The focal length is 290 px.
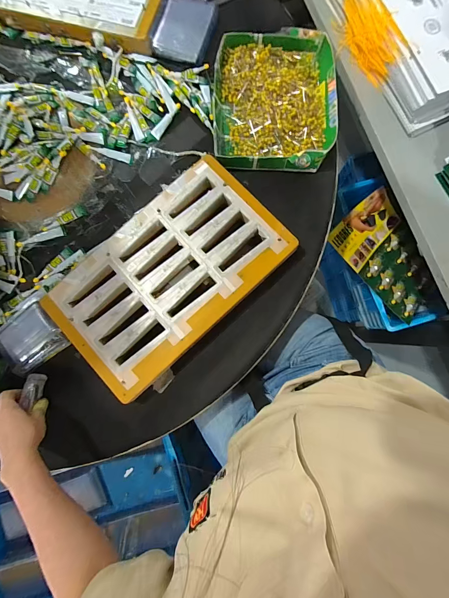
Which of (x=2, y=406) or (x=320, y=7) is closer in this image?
(x=2, y=406)

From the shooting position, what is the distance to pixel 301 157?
50.0 cm

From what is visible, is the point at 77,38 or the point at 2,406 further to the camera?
the point at 77,38

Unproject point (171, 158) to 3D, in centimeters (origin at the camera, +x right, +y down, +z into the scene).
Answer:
(-10.2, -26.9, 55.0)

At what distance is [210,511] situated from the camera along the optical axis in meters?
0.236

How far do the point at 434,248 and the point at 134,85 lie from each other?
2.104 ft

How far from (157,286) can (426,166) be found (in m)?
0.520

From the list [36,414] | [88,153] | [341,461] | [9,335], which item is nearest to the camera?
[341,461]

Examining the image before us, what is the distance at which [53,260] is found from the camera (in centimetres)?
51.7

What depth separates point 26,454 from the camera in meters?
0.397

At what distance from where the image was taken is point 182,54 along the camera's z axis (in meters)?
0.569

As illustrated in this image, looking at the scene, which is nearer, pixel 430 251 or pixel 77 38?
pixel 430 251

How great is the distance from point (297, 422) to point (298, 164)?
17.01 inches

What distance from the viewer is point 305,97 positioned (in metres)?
0.530

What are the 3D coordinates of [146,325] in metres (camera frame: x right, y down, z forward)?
(-0.128, 0.044, 0.473)

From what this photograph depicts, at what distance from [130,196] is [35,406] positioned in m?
0.402

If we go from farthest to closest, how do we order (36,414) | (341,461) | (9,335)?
(9,335) → (36,414) → (341,461)

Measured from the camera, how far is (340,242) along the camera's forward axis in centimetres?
67.2

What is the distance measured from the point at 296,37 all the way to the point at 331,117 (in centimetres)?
17.4

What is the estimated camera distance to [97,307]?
0.479 meters

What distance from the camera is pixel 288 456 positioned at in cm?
22.3

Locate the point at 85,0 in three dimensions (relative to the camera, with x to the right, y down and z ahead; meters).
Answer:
(-0.274, -0.592, 0.570)

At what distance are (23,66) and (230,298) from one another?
26.18 inches
